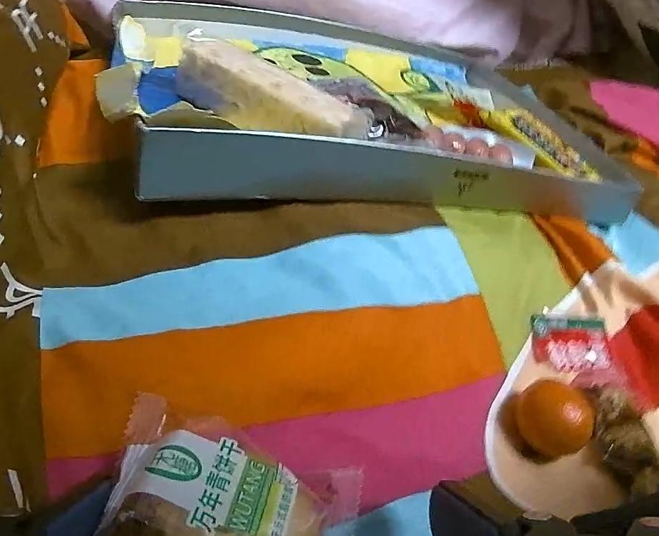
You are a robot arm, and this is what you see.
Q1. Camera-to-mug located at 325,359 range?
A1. not in frame

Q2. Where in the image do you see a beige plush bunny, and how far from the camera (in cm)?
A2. beige plush bunny not visible

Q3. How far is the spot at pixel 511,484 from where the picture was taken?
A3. 19 cm

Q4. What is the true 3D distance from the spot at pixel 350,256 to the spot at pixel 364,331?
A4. 4 cm

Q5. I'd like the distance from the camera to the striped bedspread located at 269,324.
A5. 20 cm

